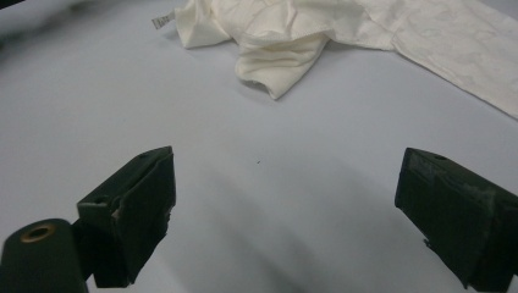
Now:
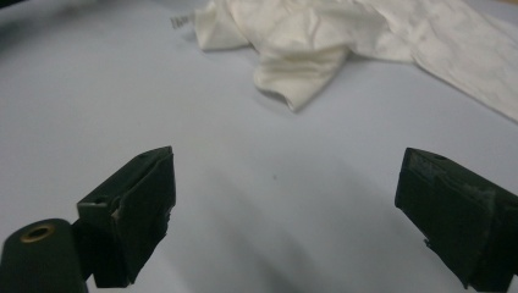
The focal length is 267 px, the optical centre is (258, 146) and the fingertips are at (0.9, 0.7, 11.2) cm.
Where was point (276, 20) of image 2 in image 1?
[255, 13]
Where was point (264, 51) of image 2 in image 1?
[243, 43]
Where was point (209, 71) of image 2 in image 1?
[192, 67]
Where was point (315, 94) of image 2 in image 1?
[296, 83]
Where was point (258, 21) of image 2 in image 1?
[238, 15]
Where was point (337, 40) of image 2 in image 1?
[315, 29]
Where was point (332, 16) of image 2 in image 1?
[310, 7]
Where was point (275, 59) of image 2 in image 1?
[254, 49]
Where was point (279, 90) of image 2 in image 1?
[260, 80]
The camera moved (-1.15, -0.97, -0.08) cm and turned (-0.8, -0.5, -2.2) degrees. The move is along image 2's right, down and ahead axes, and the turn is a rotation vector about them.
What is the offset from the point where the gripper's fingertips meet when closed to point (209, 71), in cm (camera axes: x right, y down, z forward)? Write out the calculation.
In image 1: (192, 67)
Lens distortion: small
With the camera's turn undone = (192, 67) rotated by (0.8, 0.5, 2.2) degrees = (197, 61)
Shift in x = 197 - 209 = -12 px
Pixels from centre = 197 - 258 = -61 px
Depth = (focal length * move right - pixels from centre * move ahead) / shift = (267 * (-1.15) - (-61) * (-0.08)) / (-12) = (-307.05 - 4.88) / (-12) = -311.93 / (-12) = 26.0 cm
Right of the camera = (x - centre x) * depth / focal length = (209 - 258) * 26.0 / 267 = -4.8 cm
Down from the camera = (y - centre y) * depth / focal length = (71 - 146) * 26.0 / 267 = -7.3 cm
Offset = (right, down, depth) - fingertips = (-4.8, -7.3, 26.0) - (0.9, 0.7, 11.2) = (-5.7, -8.0, 14.8) cm
Between the fingers? no
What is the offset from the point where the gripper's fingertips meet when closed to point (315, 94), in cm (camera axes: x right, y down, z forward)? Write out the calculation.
In image 1: (296, 83)
Lens distortion: small
With the camera's turn undone = (296, 83) rotated by (0.8, 0.5, 2.2) degrees = (301, 81)
Shift in x = 301 - 315 = -14 px
Pixels from centre = 301 - 258 = 43 px
Depth = (focal length * move right - pixels from centre * move ahead) / shift = (267 * (-1.15) - 43 * (-0.08)) / (-14) = (-307.05 - (-3.44)) / (-14) = -303.61 / (-14) = 21.7 cm
Right of the camera = (x - centre x) * depth / focal length = (315 - 258) * 21.7 / 267 = 4.6 cm
Down from the camera = (y - centre y) * depth / focal length = (94 - 146) * 21.7 / 267 = -4.2 cm
Offset = (right, down, depth) - fingertips = (4.6, -4.2, 21.7) - (0.9, 0.7, 11.2) = (3.7, -4.9, 10.5) cm
Between the fingers? no
